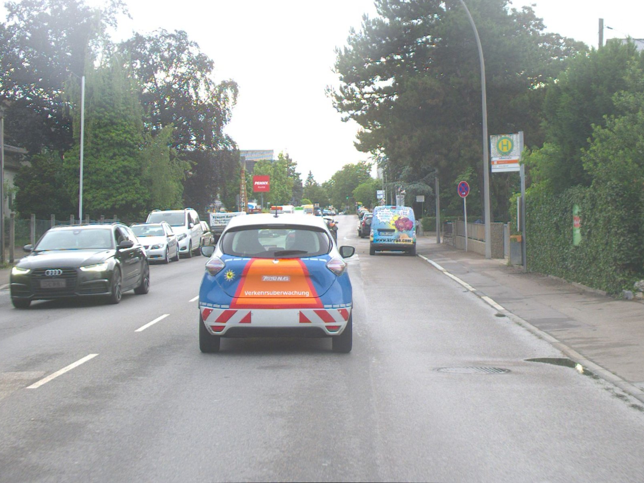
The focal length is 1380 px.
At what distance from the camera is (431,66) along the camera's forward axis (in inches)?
2169

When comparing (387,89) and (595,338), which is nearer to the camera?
(595,338)

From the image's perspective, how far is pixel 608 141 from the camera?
23.4 meters

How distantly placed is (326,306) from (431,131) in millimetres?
39896

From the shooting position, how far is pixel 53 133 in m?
79.6

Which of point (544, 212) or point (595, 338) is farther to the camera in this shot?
point (544, 212)

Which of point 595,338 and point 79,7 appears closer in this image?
point 595,338

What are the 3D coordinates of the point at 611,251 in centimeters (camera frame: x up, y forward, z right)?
(-18, 2456, 515)

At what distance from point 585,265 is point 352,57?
1091 inches

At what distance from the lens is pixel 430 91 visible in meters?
53.0

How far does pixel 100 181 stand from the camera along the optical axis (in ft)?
204

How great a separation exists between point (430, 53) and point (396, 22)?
10.5ft

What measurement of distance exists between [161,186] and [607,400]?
5287 centimetres

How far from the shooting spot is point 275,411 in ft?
35.4

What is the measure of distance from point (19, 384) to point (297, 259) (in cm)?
338

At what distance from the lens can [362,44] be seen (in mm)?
56928

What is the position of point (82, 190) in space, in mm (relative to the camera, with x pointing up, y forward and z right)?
(2372, 64249, -11157)

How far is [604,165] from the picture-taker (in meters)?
27.5

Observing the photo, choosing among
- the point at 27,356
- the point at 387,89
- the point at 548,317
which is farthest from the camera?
the point at 387,89

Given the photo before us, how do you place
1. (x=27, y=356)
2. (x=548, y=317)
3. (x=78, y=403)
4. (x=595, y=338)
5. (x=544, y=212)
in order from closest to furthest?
(x=78, y=403), (x=27, y=356), (x=595, y=338), (x=548, y=317), (x=544, y=212)

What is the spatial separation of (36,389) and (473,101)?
148 ft

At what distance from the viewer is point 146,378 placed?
12705 mm

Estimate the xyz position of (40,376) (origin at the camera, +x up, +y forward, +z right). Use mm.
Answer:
(-1262, 13008, -2660)
